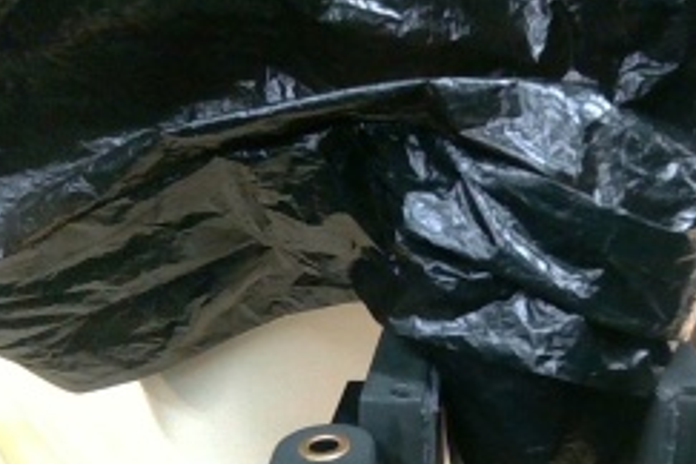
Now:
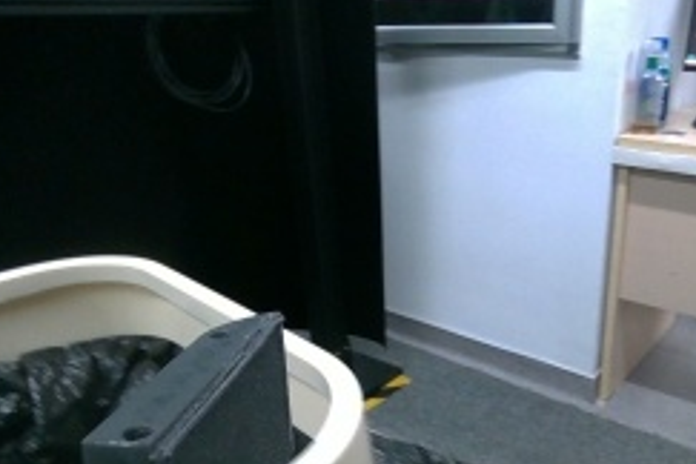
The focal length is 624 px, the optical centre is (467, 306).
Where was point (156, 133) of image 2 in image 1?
out of view
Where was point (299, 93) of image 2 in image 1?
out of view
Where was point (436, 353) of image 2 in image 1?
hidden
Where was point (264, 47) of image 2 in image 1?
out of view
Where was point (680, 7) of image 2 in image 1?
out of view
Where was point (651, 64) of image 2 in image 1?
out of view
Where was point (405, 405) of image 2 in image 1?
hidden
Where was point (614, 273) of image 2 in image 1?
out of view
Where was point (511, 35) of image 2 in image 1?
out of view
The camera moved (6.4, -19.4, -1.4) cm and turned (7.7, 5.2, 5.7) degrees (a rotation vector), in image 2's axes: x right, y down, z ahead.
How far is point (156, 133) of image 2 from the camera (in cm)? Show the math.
Same point in image 1: out of view, so can't triangulate
Estimated depth ~ 141.9 cm
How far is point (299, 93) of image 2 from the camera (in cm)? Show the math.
Same point in image 1: out of view, so can't triangulate
Estimated depth ~ 150.8 cm
